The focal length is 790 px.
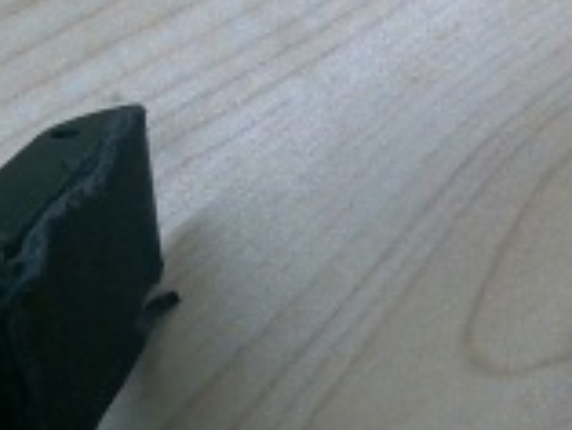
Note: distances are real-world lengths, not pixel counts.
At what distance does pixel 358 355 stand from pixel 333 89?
0.038 metres

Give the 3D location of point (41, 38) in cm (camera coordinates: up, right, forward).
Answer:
(2.6, -3.5, 12.1)

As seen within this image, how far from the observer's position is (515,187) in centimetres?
10.4

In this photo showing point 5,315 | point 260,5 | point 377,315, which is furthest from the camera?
point 260,5

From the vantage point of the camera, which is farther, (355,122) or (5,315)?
(355,122)

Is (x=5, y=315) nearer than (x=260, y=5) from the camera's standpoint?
Yes

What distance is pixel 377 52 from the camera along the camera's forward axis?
114mm

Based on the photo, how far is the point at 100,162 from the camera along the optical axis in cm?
8.4

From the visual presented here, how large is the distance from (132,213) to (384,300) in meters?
0.033

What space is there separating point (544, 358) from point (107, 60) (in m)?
0.074

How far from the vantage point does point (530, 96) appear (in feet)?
0.356

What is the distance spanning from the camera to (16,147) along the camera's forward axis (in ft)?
0.380

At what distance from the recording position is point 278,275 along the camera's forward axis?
102 millimetres

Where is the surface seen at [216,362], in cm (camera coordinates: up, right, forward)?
(-1.8, -0.8, 9.9)

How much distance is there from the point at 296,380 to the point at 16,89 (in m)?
0.059

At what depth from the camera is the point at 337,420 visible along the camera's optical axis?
0.310 feet

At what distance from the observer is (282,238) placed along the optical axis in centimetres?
10.4

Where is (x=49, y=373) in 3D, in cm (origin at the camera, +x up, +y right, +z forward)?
(-1.4, -2.0, 7.3)

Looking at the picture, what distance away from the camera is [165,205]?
108 mm

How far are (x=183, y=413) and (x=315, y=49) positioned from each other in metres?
0.054

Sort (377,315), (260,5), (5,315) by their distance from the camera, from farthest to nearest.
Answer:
(260,5)
(377,315)
(5,315)

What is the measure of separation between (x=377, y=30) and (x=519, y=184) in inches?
1.24

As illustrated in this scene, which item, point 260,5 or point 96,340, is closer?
point 96,340
